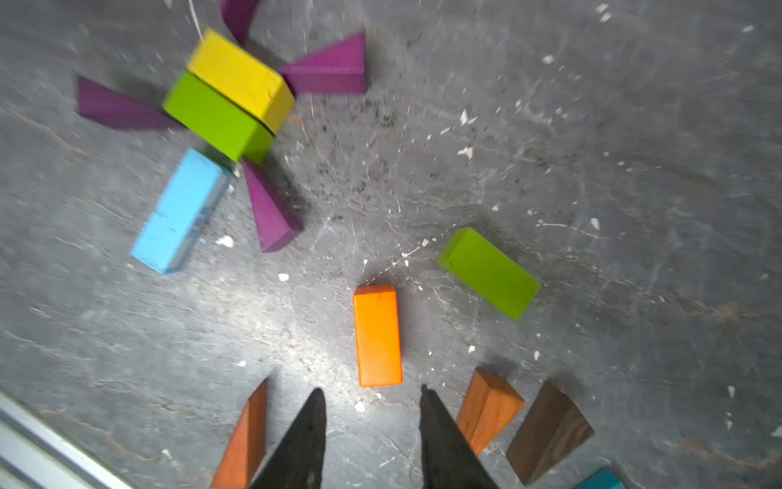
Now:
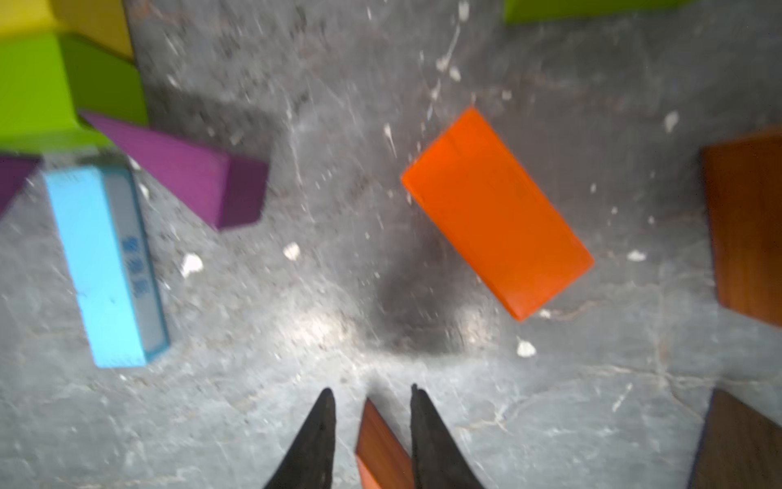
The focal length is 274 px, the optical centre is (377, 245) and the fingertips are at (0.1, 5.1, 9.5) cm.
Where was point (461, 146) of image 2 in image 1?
[382, 300]
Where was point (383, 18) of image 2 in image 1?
[394, 217]
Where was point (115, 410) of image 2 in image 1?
[106, 280]
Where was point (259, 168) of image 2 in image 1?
[297, 227]
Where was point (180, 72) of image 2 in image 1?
[293, 158]
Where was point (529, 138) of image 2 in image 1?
[418, 312]
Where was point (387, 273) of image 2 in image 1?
[322, 323]
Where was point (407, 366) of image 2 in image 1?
[298, 375]
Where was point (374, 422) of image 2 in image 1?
[261, 394]
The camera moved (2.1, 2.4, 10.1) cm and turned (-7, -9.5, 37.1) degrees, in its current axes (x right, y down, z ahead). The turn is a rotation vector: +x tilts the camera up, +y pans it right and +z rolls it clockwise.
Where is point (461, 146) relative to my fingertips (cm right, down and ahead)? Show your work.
In image 1: (382, 300)
Lens distortion: small, but non-square pixels can throw off triangulation
Estimated depth ≈ 8.7 cm
Right of the camera ≈ 2.7 cm
Down from the camera ≈ -2.9 cm
From the fingertips = (right, down, depth) - fingertips = (2.7, -2.9, 8.7) - (0.1, 5.1, 9.5) = (2.6, -8.0, -0.8) cm
Between the fingers? no
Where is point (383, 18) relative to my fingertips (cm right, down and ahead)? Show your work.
In image 1: (394, 217)
Lens distortion: small, but non-square pixels can throw off triangulation
Estimated depth ≈ 10.9 cm
Right of the camera ≈ 0.3 cm
Down from the camera ≈ -8.4 cm
From the fingertips = (right, down, depth) - fingertips = (0.3, -8.4, 10.9) - (0.1, 5.1, 9.5) = (0.2, -13.5, 1.4) cm
Between the fingers? no
